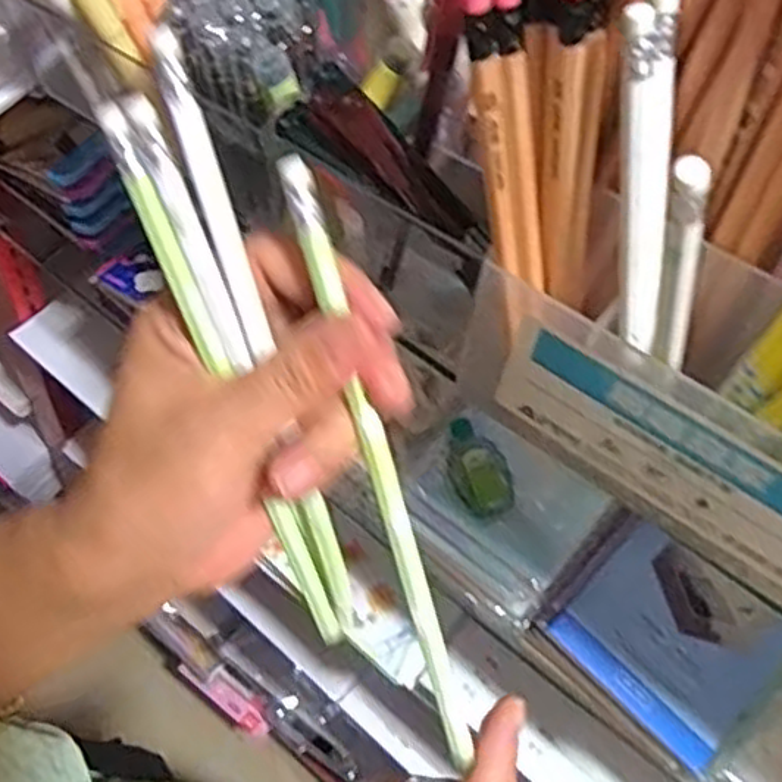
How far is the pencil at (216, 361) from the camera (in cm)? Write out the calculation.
Edge pixels: (116, 105), (345, 638)
Physical size parallel to the image plane ≈ 17.7 cm
Size in the image = √((345 − 116)² + (638 − 105)²) = 580 px
Focal length ≈ 900 px
Distance from the camera = focal length × physical size / size in the image = 900 × 17.7 / 580 = 27.5 cm
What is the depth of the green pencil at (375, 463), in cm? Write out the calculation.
Edge pixels: (290, 155), (472, 760)
Physical size parallel to the image plane ≈ 18.3 cm
Size in the image = √((472 − 290)² + (760 − 155)²) = 632 px
Distance from the camera = focal length × physical size / size in the image = 900 × 18.3 / 632 = 26.1 cm
